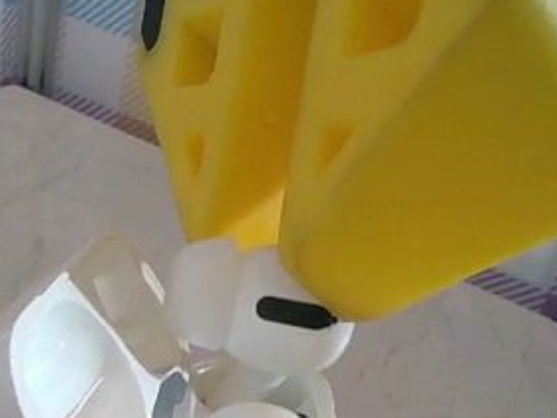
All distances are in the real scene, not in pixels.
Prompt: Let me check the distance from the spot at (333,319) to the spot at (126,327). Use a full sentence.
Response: The Euclidean distance from the spot at (333,319) to the spot at (126,327) measures 2.2 cm.

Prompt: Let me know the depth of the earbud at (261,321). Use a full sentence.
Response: Seen from the camera, the earbud at (261,321) lies at a depth of 8.3 cm.

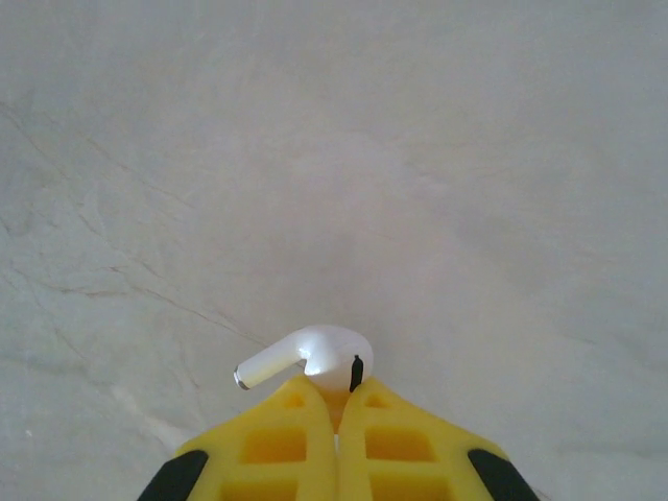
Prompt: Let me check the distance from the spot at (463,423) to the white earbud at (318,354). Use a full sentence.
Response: The Euclidean distance from the spot at (463,423) to the white earbud at (318,354) measures 8.2 cm.

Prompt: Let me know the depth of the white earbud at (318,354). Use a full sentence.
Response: Seen from the camera, the white earbud at (318,354) lies at a depth of 9.3 cm.

